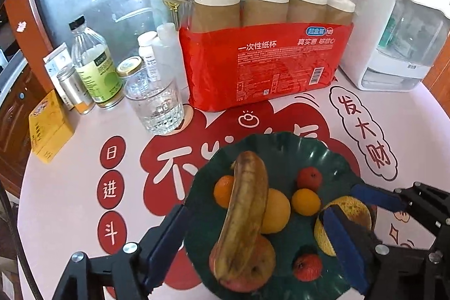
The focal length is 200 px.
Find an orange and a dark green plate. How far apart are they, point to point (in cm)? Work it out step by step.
Orange: pixel (222, 190), depth ≈ 22.6 cm
Dark green plate: pixel (285, 297), depth ≈ 18.9 cm
Gap in the image plane ≈ 14.3 cm
Depth gap = 22.6 − 18.9 = 3.7 cm
Straight-line distance = √(gap in the image plane² + depth gap²) = √(14.3² + 3.7²) = 14.8 cm
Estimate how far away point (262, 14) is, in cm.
21.3
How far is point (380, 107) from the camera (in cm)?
37.7
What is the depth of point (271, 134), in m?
0.29
